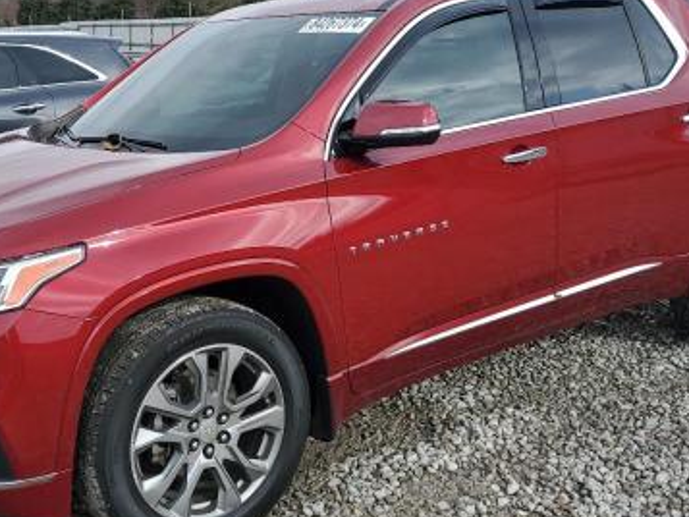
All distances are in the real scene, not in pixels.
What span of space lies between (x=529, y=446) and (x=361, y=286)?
107cm

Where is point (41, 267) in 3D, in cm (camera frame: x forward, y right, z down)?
(267, -85, 2)

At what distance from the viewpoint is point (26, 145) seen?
377cm

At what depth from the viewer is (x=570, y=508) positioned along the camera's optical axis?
11.1ft

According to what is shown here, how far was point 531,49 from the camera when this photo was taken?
395 centimetres

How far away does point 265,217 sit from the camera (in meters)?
3.08

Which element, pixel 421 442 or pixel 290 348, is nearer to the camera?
pixel 290 348

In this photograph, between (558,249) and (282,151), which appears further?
(558,249)

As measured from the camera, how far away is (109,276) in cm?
275

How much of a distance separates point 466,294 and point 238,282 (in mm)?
937

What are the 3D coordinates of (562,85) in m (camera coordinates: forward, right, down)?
(4.01, 0.89, -0.71)

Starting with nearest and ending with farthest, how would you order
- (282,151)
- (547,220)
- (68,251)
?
1. (68,251)
2. (282,151)
3. (547,220)

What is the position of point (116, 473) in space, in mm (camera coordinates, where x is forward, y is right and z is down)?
(2816, -673, 635)

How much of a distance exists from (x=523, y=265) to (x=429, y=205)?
59 cm

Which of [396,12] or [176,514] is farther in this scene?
[396,12]

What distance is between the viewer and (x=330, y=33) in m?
3.63

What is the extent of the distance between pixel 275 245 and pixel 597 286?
1712 mm

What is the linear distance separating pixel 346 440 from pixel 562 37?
190 centimetres

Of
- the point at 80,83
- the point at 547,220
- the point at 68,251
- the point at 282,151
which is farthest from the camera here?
the point at 80,83

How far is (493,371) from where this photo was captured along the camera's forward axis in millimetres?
4632

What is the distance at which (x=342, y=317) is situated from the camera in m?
3.29

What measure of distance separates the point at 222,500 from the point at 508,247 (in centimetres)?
147

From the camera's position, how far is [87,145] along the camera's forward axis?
362cm
